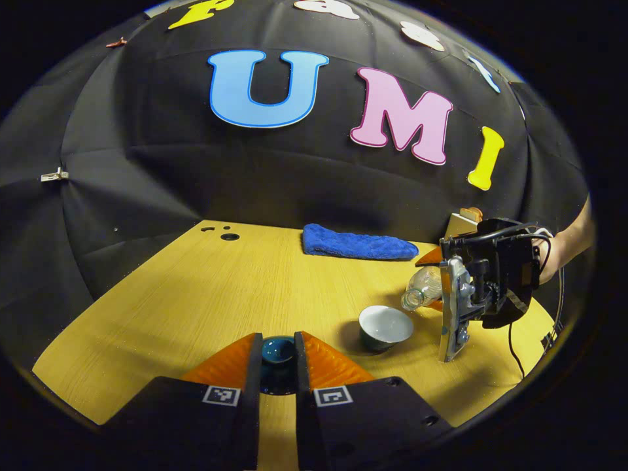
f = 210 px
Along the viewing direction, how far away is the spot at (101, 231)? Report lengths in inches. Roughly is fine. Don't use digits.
Fifteen inches
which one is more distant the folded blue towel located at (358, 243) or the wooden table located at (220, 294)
The folded blue towel
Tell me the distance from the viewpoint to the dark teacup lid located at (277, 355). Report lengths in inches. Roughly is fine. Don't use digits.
Four inches
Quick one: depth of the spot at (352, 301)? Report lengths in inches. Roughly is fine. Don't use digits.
Fourteen inches
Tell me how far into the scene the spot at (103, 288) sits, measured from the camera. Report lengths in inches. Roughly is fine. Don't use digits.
Fifteen inches
